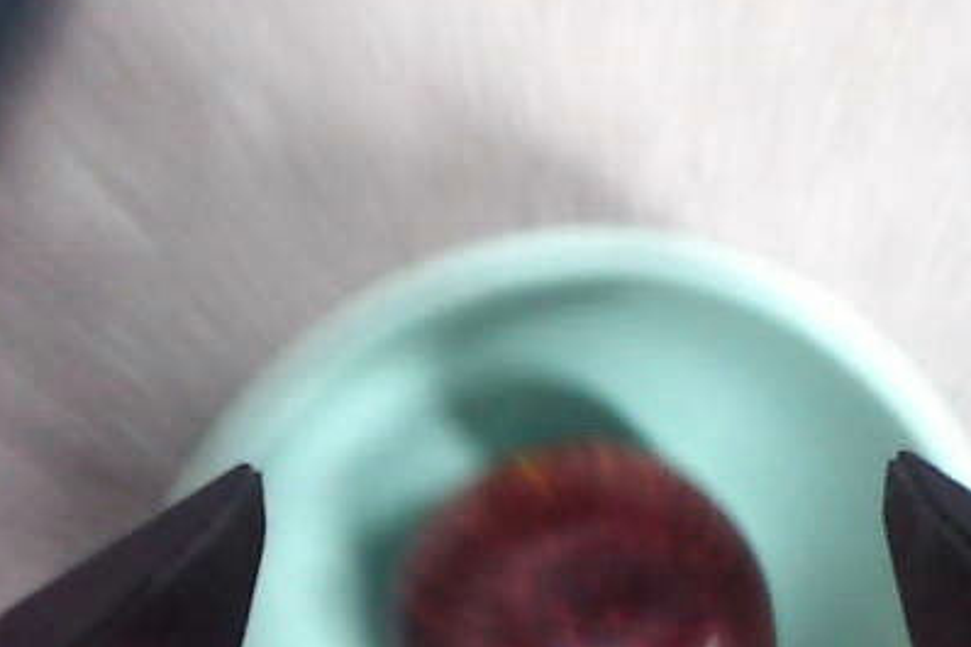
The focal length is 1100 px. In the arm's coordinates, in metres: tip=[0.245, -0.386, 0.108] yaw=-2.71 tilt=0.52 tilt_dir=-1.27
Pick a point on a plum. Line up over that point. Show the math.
Plum: at (591, 638)
Where the gripper would land: (567, 469)
Gap right in the picture ≈ 0.002 m
Gap up in the picture ≈ -0.021 m
Picture right, in the arm's axes = (cos(yaw), sin(yaw)) = (cos(-2.71), sin(-2.71)) = (-0.908, -0.418)
Picture up, in the arm's axes = (-sin(yaw), cos(yaw)) = (0.418, -0.908)
Move = gap right · picture right + gap up · picture up = 0.002 · (-0.908, -0.418) + (-0.021) · (0.418, -0.908) = (-0.011, 0.018) m
Goal = tip + move = (0.245, -0.386) + (-0.011, 0.018) = (0.234, -0.368) m
Distance to move = √((-0.011)² + 0.018²) = 0.021 m
Lined up before moving (within 0.02 m)? 0.021 ≥ 0.02, so no
